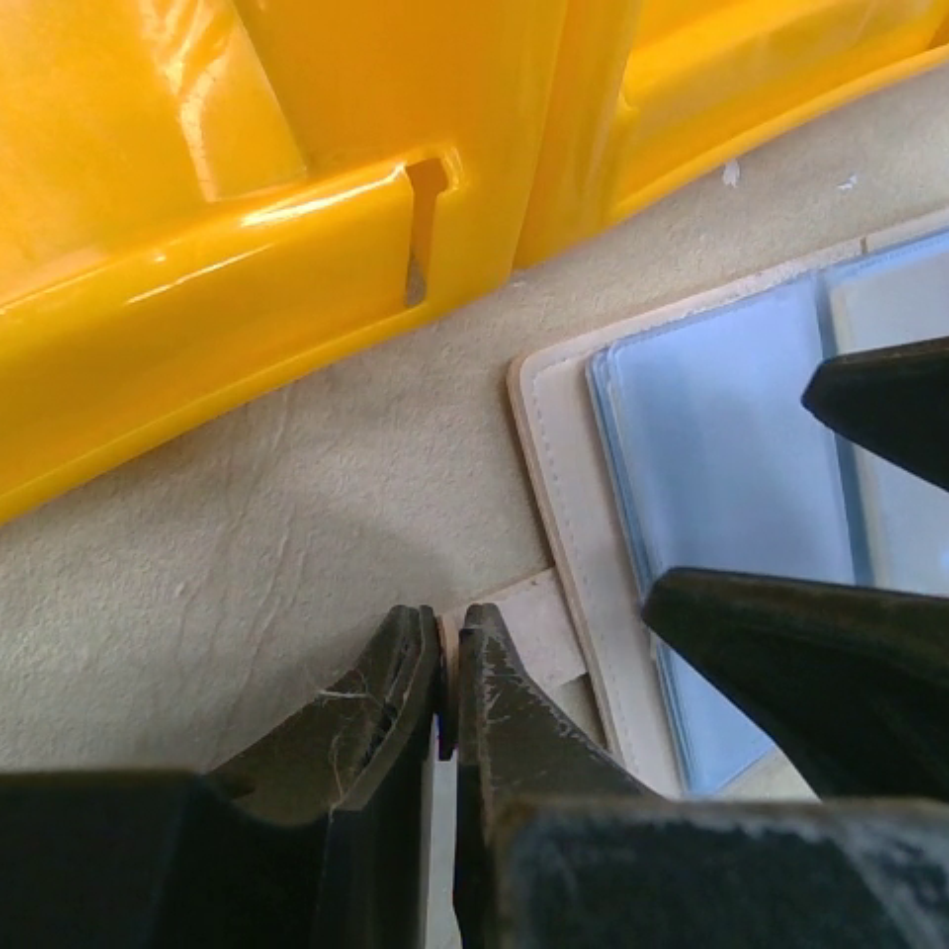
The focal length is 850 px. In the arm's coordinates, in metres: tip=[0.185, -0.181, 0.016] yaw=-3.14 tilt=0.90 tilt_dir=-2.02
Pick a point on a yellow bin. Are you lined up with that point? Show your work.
Yellow bin: pixel (30, 222)
Where the gripper would land if lowered vertically: (429, 617)
Error right in the image ≈ -0.064 m
Error up in the image ≈ 0.062 m
Image right, in the arm's axes = (cos(yaw), sin(yaw)) = (cos(-3.14), sin(-3.14)) = (-1.000, -0.002)
Image up, in the arm's axes = (-sin(yaw), cos(yaw)) = (0.002, -1.000)
Move = error right * image right + error up * image up = -0.064 * (-1.000, -0.002) + 0.062 * (0.002, -1.000) = (0.064, -0.062) m
Target = tip + move = (0.185, -0.181) + (0.064, -0.062) = (0.249, -0.243) m
Distance to move = sqrt(0.064^2 + (-0.062)^2) = 0.089 m
Lined up (within 0.02 m)? 0.089 >= 0.02, so no
